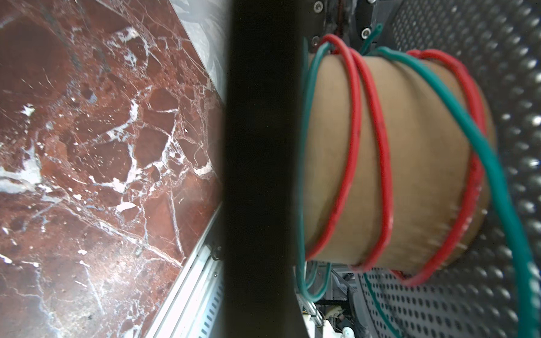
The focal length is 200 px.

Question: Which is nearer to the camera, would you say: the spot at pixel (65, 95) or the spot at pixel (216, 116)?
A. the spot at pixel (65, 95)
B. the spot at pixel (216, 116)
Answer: A

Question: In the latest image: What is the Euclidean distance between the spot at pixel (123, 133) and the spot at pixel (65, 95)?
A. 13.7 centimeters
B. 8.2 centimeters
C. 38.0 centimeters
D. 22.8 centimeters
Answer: B

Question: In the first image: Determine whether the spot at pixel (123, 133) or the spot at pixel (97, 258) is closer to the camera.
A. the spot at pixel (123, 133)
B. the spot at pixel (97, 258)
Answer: B

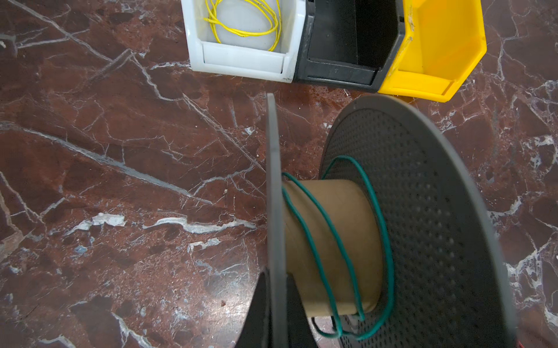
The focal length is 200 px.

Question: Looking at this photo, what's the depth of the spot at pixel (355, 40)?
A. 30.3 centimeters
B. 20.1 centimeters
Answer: A

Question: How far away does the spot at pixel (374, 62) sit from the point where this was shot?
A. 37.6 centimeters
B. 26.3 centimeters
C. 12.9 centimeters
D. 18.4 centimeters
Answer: B

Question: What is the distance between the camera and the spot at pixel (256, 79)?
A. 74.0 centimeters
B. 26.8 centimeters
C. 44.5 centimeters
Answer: B

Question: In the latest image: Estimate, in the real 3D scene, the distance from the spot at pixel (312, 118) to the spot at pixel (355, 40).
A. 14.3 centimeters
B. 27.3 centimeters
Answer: A

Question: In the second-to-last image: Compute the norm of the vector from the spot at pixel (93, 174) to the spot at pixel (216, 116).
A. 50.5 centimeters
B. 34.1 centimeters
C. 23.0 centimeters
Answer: B

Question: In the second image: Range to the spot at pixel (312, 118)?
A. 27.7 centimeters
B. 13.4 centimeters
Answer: A

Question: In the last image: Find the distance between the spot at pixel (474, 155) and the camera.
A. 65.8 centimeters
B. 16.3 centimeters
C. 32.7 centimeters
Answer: C

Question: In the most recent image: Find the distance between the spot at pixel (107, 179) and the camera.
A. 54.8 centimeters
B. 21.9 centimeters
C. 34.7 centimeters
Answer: B

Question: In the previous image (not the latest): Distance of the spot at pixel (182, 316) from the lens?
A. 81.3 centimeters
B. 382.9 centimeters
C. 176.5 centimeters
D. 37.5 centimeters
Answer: D

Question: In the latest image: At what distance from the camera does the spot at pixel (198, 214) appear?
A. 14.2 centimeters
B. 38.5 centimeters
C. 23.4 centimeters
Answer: C

